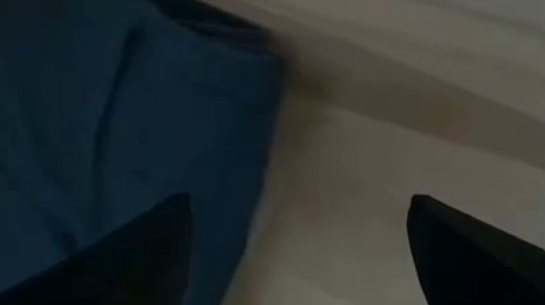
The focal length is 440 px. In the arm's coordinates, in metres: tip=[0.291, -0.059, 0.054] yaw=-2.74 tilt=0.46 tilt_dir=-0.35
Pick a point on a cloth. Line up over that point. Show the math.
Cloth: at (35, 108)
Where the gripper would land: (343, 173)
Offset right in the image ~ -0.144 m
Offset up in the image ~ 0.024 m
Image right, in the arm's axes = (cos(yaw), sin(yaw)) = (cos(-2.74), sin(-2.74)) = (-0.920, -0.391)
Image up, in the arm's axes = (-sin(yaw), cos(yaw)) = (0.391, -0.920)
Move = offset right * image right + offset up * image up = -0.144 * (-0.920, -0.391) + 0.024 * (0.391, -0.920) = (0.142, 0.034) m
New position = tip + move = (0.291, -0.059) + (0.142, 0.034) = (0.433, -0.025) m
Distance to move = sqrt(0.142**2 + 0.034**2) = 0.146 m
Lined up to begin with (within 0.02 m)? 0.146 >= 0.02, so no
